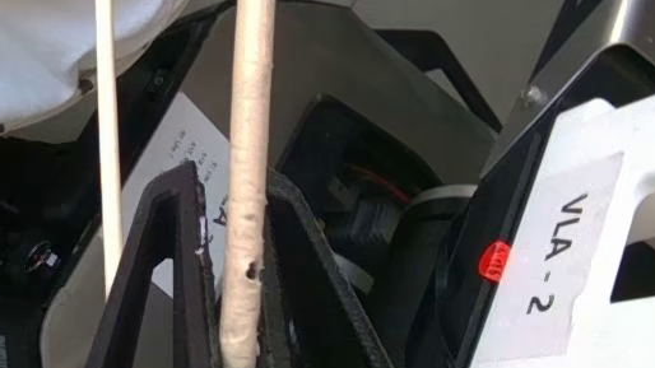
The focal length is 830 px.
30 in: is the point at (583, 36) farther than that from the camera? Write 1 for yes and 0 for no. 0
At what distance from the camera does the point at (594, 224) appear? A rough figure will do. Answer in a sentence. Looking through the camera, the point at (594, 224) is about 37 cm away.
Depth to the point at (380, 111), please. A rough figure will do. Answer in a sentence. The point at (380, 111) is at a depth of 62 cm.
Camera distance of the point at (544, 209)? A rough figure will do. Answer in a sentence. The point at (544, 209) has a depth from the camera of 41 cm.
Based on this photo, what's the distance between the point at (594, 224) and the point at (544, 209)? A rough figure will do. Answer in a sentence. The point at (594, 224) and the point at (544, 209) are 4 cm apart.
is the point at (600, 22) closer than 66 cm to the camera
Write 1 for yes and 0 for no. 1
